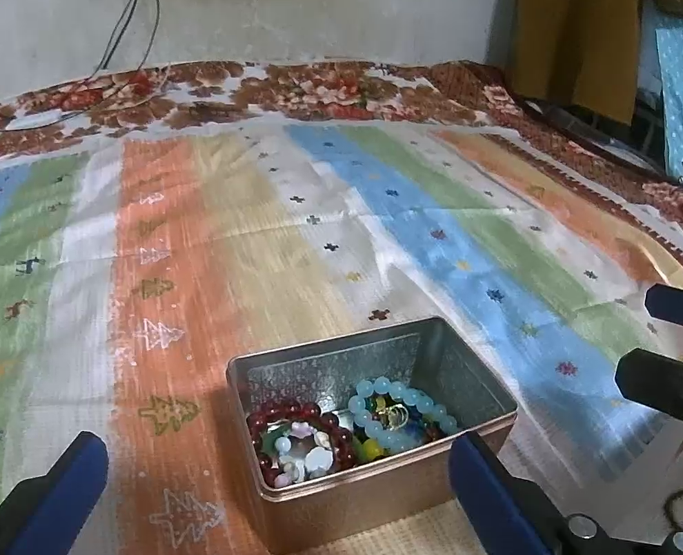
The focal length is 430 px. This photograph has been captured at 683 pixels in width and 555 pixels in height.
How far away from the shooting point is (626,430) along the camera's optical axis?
27.7 cm

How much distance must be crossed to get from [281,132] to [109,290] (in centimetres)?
52.6

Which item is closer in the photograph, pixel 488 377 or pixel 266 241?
pixel 488 377

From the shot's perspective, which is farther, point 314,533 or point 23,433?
point 23,433

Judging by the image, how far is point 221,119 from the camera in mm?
836

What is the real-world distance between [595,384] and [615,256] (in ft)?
1.085

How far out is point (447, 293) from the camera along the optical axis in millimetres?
416

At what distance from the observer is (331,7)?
106.9cm

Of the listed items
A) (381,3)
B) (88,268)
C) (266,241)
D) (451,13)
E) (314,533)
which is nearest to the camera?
(314,533)

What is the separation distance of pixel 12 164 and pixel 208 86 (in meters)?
0.516

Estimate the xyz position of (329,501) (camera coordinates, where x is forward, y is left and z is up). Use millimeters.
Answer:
(172, 3, -100)

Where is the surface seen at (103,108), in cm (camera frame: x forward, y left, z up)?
(83.5, 54.4, 42.0)

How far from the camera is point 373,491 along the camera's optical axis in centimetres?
18.2

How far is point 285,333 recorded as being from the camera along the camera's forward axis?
34.3 centimetres

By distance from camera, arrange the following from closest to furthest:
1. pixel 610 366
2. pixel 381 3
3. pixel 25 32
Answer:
pixel 610 366, pixel 25 32, pixel 381 3

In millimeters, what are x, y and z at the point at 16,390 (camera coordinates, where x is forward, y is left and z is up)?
(241, 242, -81)

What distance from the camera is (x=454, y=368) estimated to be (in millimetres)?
258

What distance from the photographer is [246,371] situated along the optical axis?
0.232 m

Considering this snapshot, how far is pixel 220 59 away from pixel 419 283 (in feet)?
3.147

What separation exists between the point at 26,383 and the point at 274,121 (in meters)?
0.726

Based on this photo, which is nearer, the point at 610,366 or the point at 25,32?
the point at 610,366

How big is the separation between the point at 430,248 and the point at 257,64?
0.856 m

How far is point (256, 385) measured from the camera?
9.49 inches
